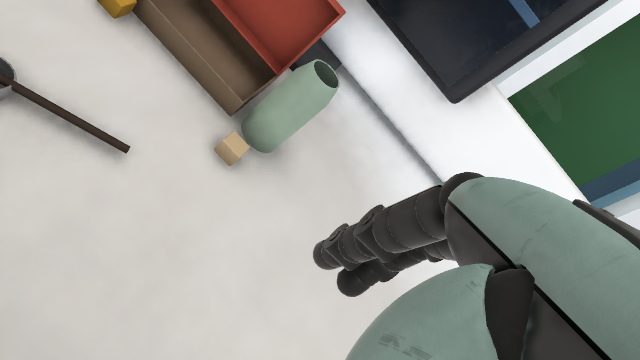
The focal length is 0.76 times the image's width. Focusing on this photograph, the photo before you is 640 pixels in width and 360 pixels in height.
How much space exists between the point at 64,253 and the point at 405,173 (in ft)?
1.930

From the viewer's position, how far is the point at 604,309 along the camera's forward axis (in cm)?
6.1

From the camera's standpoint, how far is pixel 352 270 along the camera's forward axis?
18.2cm

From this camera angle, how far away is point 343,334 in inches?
22.19

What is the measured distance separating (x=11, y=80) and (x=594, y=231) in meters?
0.469

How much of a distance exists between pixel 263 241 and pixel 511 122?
0.490 meters

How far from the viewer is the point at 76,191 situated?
1.401ft

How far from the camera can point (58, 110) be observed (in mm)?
436

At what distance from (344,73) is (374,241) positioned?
2.514 ft

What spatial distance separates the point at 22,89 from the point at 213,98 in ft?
0.735

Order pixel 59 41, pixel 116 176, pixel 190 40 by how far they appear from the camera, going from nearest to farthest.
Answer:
1. pixel 116 176
2. pixel 59 41
3. pixel 190 40

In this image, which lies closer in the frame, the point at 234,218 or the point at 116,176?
the point at 116,176

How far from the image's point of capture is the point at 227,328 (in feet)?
1.520

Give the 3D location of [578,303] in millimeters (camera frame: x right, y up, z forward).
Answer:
(33, -16, 63)

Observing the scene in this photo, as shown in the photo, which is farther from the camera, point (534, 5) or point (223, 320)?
point (534, 5)

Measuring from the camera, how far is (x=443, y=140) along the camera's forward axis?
2.854 ft

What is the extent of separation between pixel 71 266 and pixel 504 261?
39.1cm

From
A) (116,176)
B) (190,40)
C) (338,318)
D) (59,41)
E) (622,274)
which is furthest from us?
(190,40)

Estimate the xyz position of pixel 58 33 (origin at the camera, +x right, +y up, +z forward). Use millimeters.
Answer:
(-264, 148, 496)

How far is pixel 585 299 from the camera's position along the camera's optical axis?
0.063 m

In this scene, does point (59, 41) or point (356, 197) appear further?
point (356, 197)

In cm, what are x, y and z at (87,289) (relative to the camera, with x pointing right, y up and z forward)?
(-18.6, -8.8, 39.3)

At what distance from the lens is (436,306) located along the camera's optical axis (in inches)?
3.01
